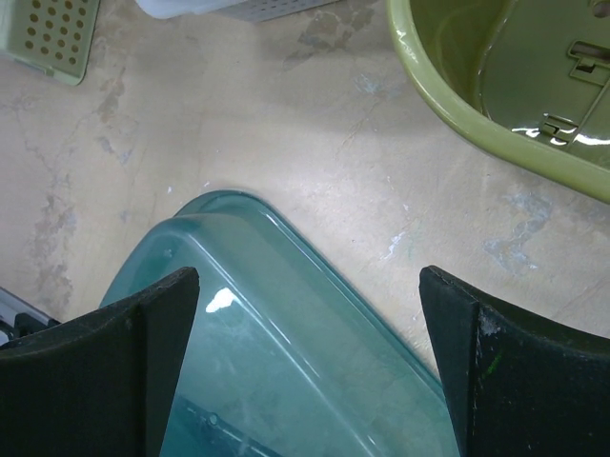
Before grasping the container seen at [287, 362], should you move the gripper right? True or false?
False

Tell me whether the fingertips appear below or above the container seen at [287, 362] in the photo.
Above

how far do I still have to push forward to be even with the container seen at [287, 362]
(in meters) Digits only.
0.014

